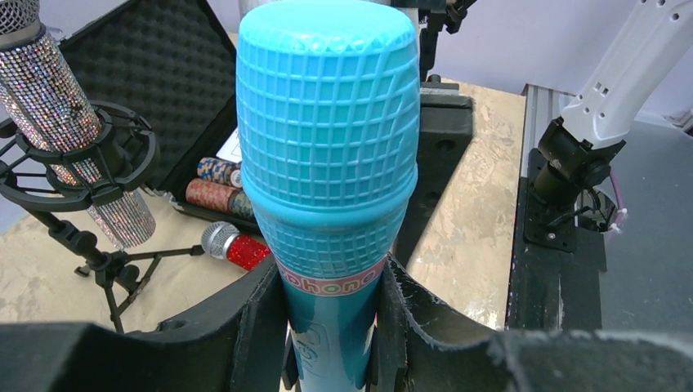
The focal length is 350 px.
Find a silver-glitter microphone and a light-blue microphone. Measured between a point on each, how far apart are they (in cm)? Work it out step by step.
Silver-glitter microphone: pixel (73, 122), depth ≈ 21.1 cm
Light-blue microphone: pixel (327, 122), depth ≈ 6.4 cm
Gap in the image plane ≈ 16.8 cm
Depth gap = 21.1 - 6.4 = 14.7 cm
Total distance = √(gap in the image plane² + depth gap²) = √(16.8² + 14.7²) = 22.3 cm
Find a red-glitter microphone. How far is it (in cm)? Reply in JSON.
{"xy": [237, 247], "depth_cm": 45.5}
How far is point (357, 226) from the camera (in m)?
0.078
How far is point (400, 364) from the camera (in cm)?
7.1
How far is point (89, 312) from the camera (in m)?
0.439
